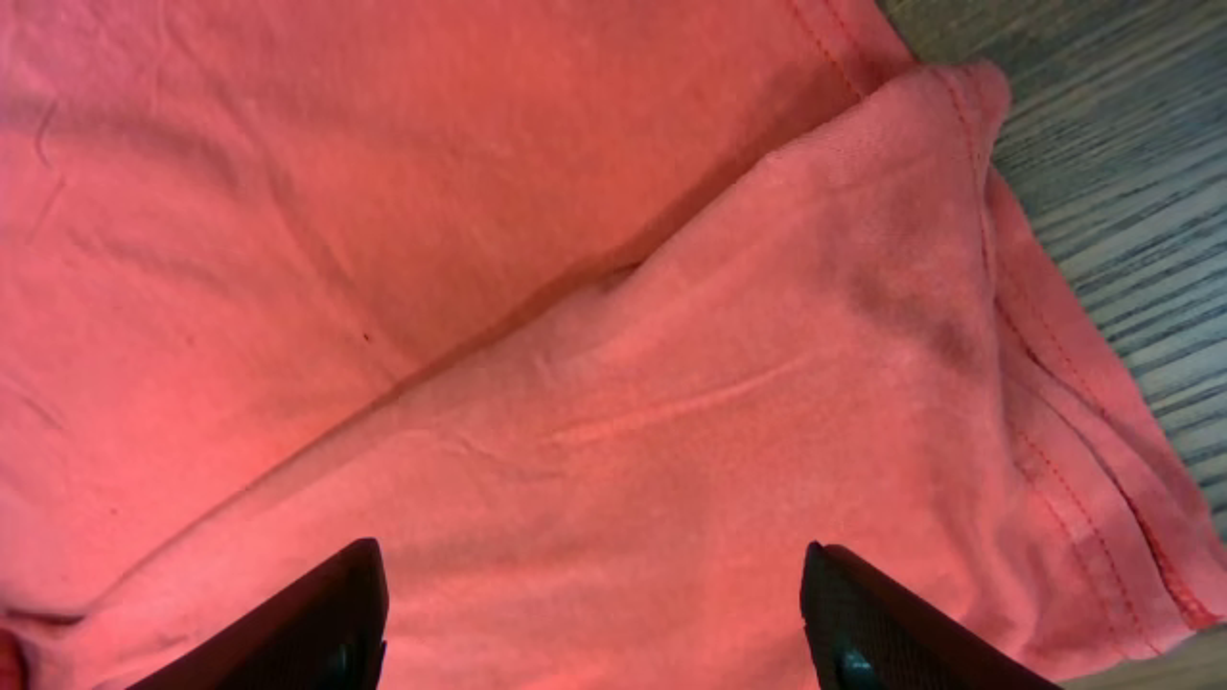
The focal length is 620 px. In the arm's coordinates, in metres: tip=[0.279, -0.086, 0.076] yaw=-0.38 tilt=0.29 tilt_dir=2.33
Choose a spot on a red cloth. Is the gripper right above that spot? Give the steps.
Red cloth: pixel (321, 183)
Going straight down, the gripper lands at: (689, 377)
Offset right in the image: about -0.115 m
Offset up in the image: about 0.050 m
Image right, in the arm's axes = (cos(yaw), sin(yaw)) = (cos(-0.38), sin(-0.38)) = (0.929, -0.371)
Image up, in the arm's axes = (-sin(yaw), cos(yaw)) = (0.371, 0.929)
Move = offset right * image right + offset up * image up = -0.115 * (0.929, -0.371) + 0.050 * (0.371, 0.929) = (-0.088, 0.089) m
New position = tip + move = (0.279, -0.086) + (-0.088, 0.089) = (0.191, 0.003) m
Distance to move = sqrt((-0.088)^2 + 0.089^2) = 0.125 m
Lined up (within 0.02 m)? 0.125 >= 0.02, so no
